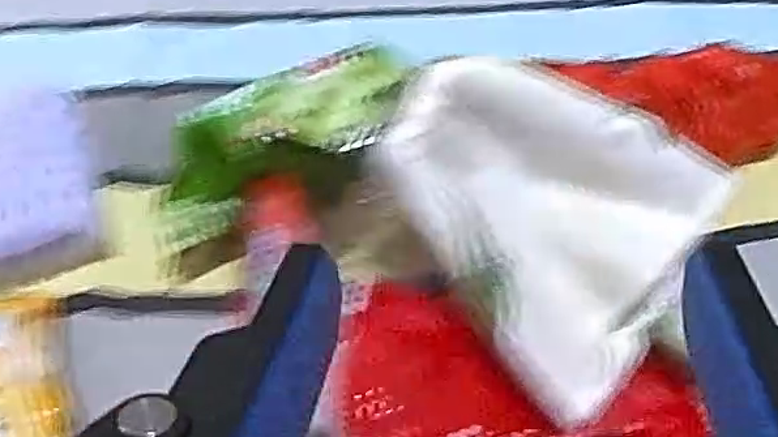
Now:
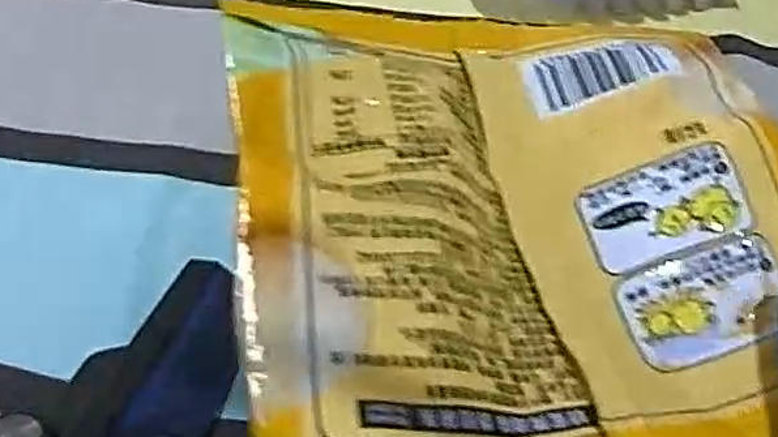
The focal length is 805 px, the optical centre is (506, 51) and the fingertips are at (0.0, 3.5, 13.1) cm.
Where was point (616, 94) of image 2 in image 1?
out of view
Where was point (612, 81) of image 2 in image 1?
out of view
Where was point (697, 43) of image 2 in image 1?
[38, 310]
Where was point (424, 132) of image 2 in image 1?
out of view
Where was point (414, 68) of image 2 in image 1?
out of view
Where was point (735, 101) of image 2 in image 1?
[36, 367]
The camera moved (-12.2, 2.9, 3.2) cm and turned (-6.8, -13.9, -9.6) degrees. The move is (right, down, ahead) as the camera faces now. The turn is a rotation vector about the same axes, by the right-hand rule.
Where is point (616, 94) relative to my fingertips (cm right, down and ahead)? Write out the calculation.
In image 1: out of view, so can't triangulate
Depth by eye: about 15.5 cm
Right of the camera = (x - centre x) * depth / focal length = (616 - 506) * 15.5 / 805 = 2.1 cm
Down from the camera = (y - centre y) * depth / focal length = (94 - 51) * 15.5 / 805 = 0.8 cm
Offset = (right, down, depth) - fingertips = (2.1, 0.8, 15.5) - (0.0, 3.5, 13.1) = (2.1, -2.7, 2.4) cm
Between the fingers? no
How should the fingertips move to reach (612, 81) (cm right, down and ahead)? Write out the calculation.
In image 1: out of view, so can't triangulate
Depth by eye: about 15.8 cm
Right of the camera = (x - centre x) * depth / focal length = (612 - 506) * 15.8 / 805 = 2.1 cm
Down from the camera = (y - centre y) * depth / focal length = (81 - 51) * 15.8 / 805 = 0.6 cm
Offset = (right, down, depth) - fingertips = (2.1, 0.6, 15.8) - (0.0, 3.5, 13.1) = (2.1, -2.9, 2.7) cm
Between the fingers? no
